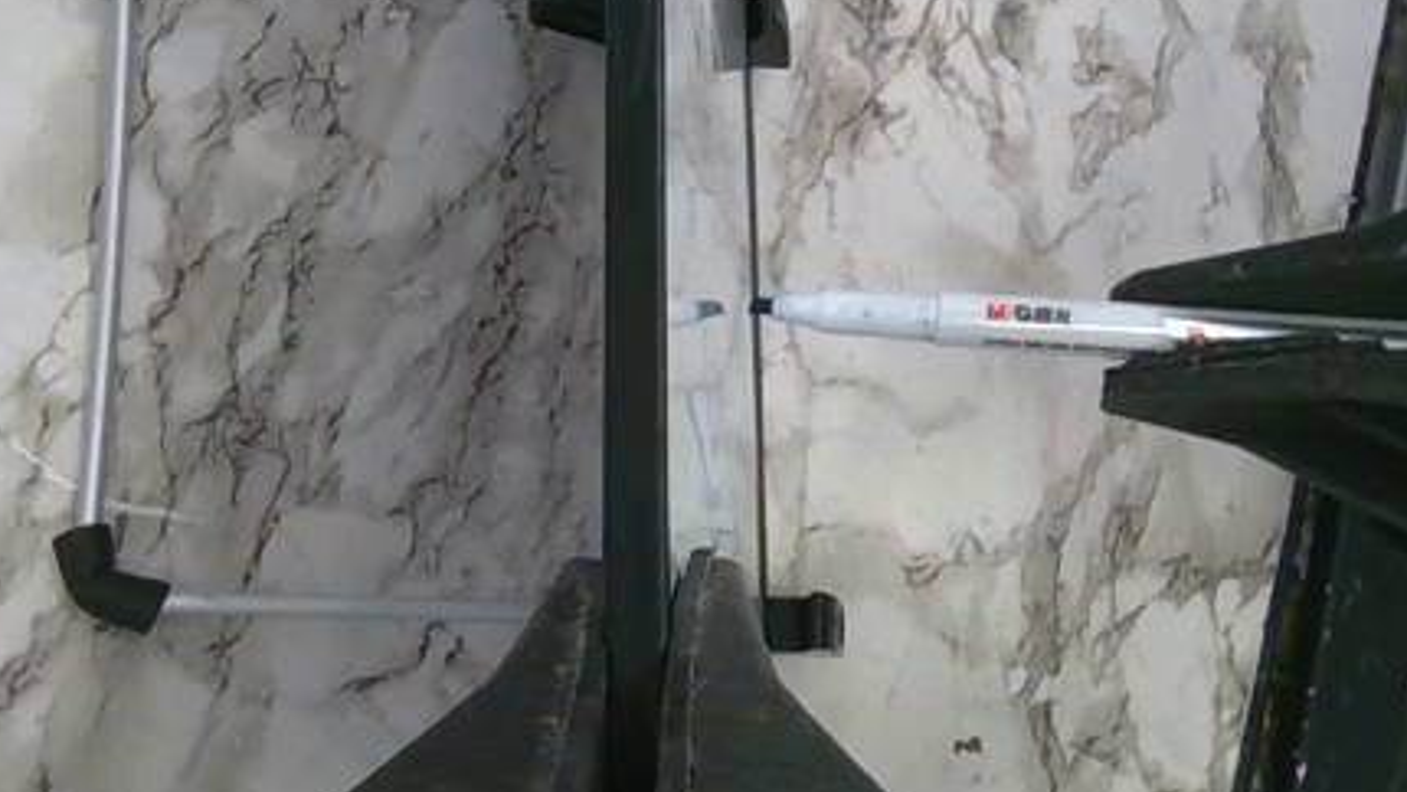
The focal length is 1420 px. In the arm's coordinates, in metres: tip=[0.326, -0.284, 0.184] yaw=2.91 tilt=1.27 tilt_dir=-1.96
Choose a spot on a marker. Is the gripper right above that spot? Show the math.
Marker: pixel (1107, 328)
Spot straight below the gripper: (304, 768)
Error right in the image ~ 0.106 m
Error up in the image ~ 0.067 m
Image right, in the arm's axes = (cos(yaw), sin(yaw)) = (cos(2.91), sin(2.91)) = (-0.973, 0.230)
Image up, in the arm's axes = (-sin(yaw), cos(yaw)) = (-0.230, -0.973)
Move = error right * image right + error up * image up = 0.106 * (-0.973, 0.230) + 0.067 * (-0.230, -0.973) = (-0.119, -0.041) m
New position = tip + move = (0.326, -0.284) + (-0.119, -0.041) = (0.207, -0.325) m
Length of the move = sqrt((-0.119)**2 + (-0.041)**2) = 0.126 m
Lined up (within 0.02 m)? 0.126 >= 0.02, so no
